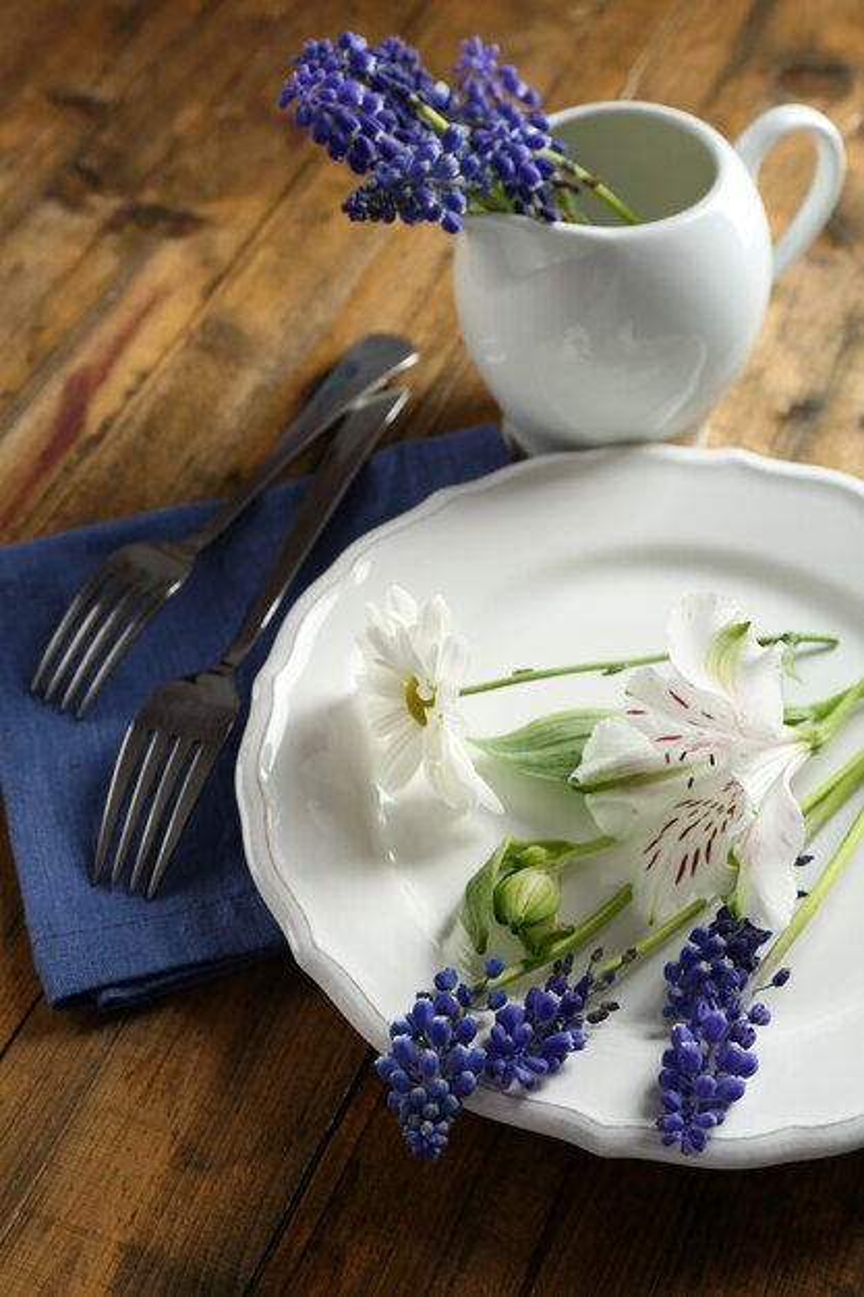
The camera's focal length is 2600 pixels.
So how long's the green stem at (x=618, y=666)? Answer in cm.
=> Looks like 11.1 cm.
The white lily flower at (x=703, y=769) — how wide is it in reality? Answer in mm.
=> About 62 mm across.
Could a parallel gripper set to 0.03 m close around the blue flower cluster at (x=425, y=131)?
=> no
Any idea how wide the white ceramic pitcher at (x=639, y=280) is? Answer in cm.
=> That'd be about 9.8 cm.
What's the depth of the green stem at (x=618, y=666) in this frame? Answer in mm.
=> Roughly 768 mm.
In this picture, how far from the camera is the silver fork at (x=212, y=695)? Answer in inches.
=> 31.3 in.
